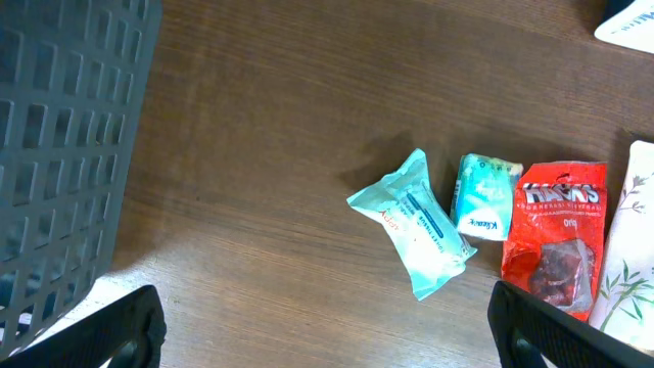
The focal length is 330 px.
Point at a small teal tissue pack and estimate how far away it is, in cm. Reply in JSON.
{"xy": [481, 196], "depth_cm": 30.9}
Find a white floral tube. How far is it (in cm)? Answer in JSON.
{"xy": [628, 255], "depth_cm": 31.7}
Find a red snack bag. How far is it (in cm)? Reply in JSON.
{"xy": [557, 240], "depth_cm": 29.9}
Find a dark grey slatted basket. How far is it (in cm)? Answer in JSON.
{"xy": [61, 143], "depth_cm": 22.6}
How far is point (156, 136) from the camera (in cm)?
34.4
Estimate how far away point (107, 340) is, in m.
0.075
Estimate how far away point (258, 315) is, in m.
0.362
